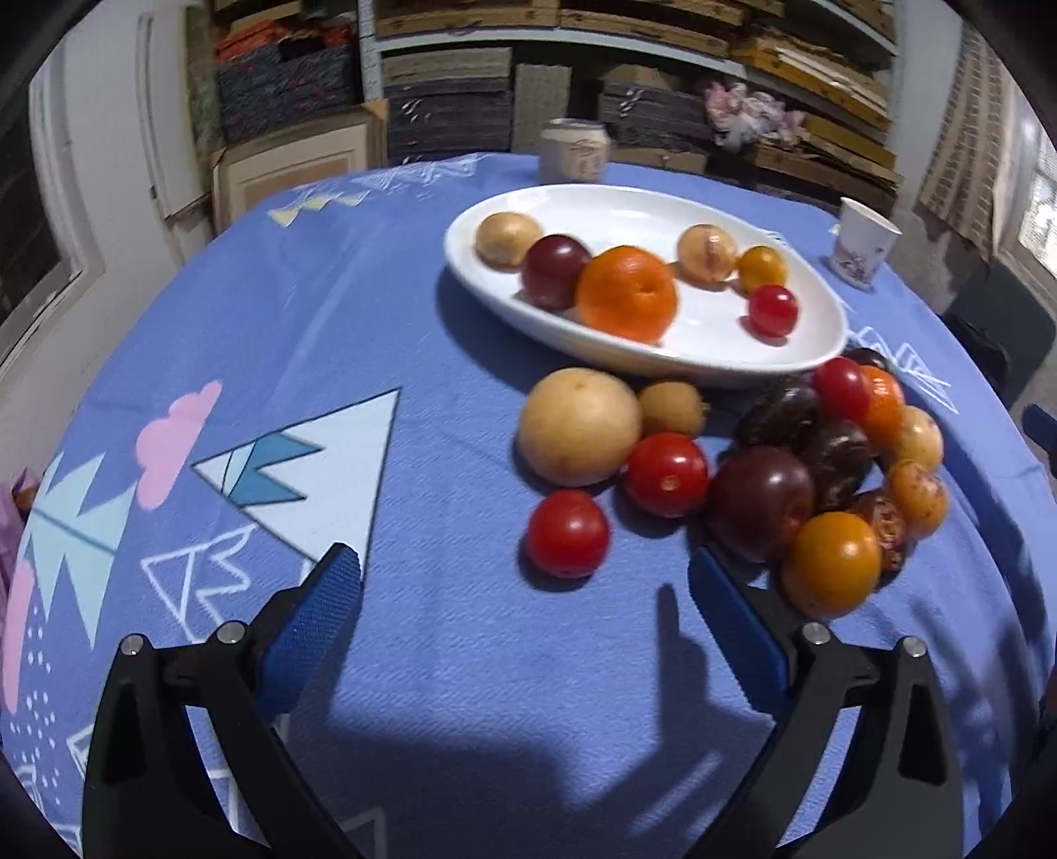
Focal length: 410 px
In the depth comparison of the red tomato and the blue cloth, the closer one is the red tomato.
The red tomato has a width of 2.5 cm.
